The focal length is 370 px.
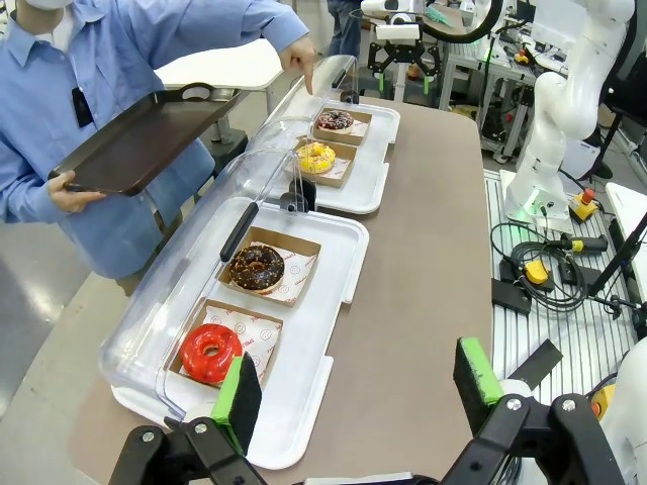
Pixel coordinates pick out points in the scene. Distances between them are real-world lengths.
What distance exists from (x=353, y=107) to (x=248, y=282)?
0.645 metres

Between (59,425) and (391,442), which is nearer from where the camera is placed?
(391,442)

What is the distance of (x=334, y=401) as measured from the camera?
490mm

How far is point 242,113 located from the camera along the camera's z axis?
2679 mm

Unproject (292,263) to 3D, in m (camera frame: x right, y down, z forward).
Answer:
(-0.051, 0.027, 0.639)

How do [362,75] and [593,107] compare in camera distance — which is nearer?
[593,107]

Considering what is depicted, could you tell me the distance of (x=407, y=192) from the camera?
791 mm

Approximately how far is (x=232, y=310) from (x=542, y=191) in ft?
2.869

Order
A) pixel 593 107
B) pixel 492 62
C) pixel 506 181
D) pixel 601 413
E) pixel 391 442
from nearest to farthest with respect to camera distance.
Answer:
1. pixel 391 442
2. pixel 601 413
3. pixel 593 107
4. pixel 506 181
5. pixel 492 62

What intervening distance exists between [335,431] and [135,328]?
293 millimetres

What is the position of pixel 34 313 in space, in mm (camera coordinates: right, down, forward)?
(-1485, 342, 1462)

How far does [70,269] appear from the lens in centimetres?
166.2

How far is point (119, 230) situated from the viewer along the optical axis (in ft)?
2.112

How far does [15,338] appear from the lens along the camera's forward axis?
135.2cm

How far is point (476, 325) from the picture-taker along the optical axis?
57.2 centimetres

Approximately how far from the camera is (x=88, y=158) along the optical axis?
0.525 metres

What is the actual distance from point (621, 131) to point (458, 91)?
2.503m

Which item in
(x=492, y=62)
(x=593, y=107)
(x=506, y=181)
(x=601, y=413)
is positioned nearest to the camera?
(x=601, y=413)

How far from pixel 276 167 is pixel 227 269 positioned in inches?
7.61

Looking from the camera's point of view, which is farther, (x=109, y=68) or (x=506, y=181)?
(x=506, y=181)

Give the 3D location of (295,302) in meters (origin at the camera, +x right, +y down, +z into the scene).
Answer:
(-0.041, 0.087, 0.577)

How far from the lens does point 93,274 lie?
1.645 metres

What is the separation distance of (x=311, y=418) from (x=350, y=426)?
59 millimetres
